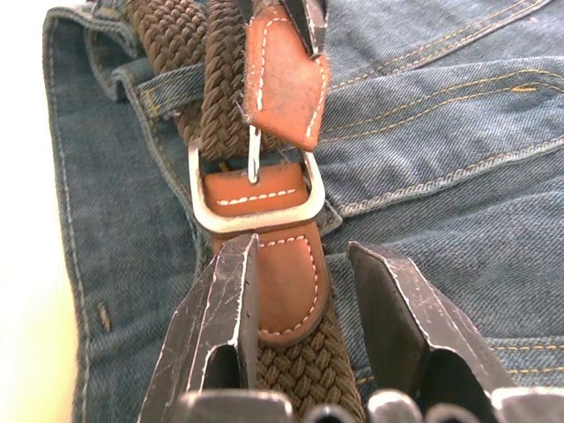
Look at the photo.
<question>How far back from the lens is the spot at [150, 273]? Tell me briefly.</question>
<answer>It's 11.3 centimetres away.</answer>
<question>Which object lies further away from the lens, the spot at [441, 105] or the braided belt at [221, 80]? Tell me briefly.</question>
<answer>Farther: the spot at [441, 105]</answer>
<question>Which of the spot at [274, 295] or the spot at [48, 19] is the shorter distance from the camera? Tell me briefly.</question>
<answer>Should be the spot at [274, 295].</answer>
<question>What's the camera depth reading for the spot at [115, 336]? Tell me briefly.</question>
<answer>Around 10.1 centimetres.</answer>
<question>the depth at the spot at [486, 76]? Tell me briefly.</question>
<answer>Roughly 14.6 centimetres from the viewpoint.</answer>
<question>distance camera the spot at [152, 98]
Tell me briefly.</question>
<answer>Around 12.3 centimetres.</answer>
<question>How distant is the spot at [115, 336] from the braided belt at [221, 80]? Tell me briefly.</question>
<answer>They're about 8.5 centimetres apart.</answer>
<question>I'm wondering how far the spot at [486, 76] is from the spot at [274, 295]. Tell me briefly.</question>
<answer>~12.9 centimetres</answer>
